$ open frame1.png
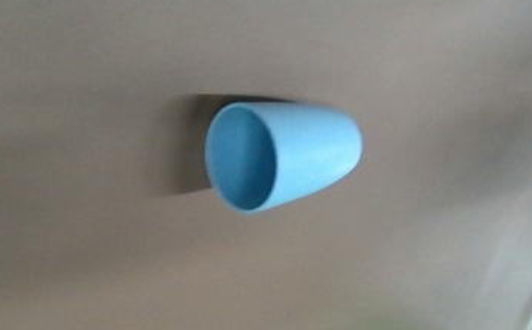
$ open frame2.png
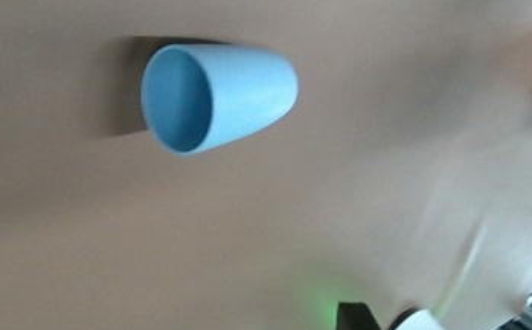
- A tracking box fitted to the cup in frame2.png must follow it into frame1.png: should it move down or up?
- down
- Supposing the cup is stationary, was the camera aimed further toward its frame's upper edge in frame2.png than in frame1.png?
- no
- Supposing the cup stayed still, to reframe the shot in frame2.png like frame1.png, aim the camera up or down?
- up
